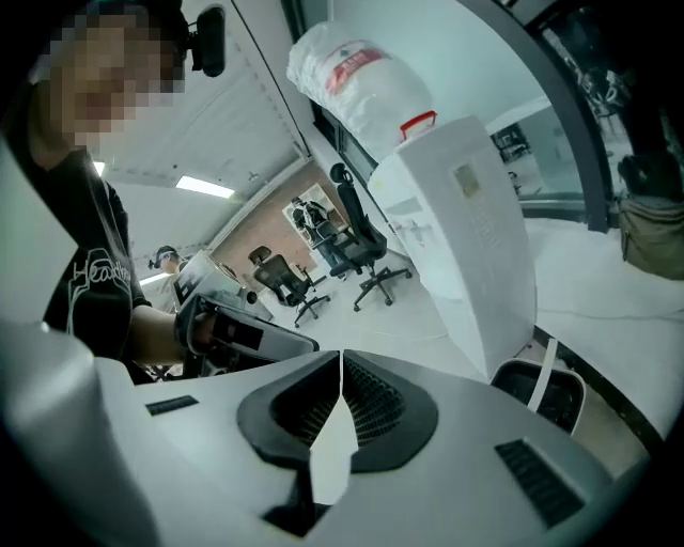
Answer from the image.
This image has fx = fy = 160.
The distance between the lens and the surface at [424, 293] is 1.193 m.
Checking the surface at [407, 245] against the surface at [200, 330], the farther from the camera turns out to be the surface at [407, 245].
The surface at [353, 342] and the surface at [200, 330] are 1.266 m apart.
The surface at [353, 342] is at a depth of 1.260 m.
